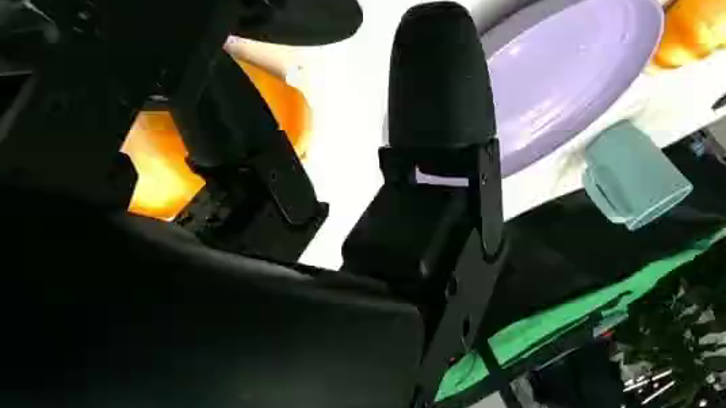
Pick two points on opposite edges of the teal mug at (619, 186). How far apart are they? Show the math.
Actual size ≈ 8.7 cm
Edge pixels: (597, 207), (660, 149)
Apparent size = √((660 − 597)² + (207 − 149)²) = 86 px
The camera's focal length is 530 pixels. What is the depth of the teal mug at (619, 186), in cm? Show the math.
Depth = focal length × actual size ÷ apparent size = 530 × 8.7 ÷ 86 = 53.6 cm
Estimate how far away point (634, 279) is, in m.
1.09
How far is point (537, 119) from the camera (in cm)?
42.0
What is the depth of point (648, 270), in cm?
107.0
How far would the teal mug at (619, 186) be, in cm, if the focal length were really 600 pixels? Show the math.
Depth = focal length × actual size ÷ apparent size = 600 × 8.7 ÷ 86 = 60.7 cm
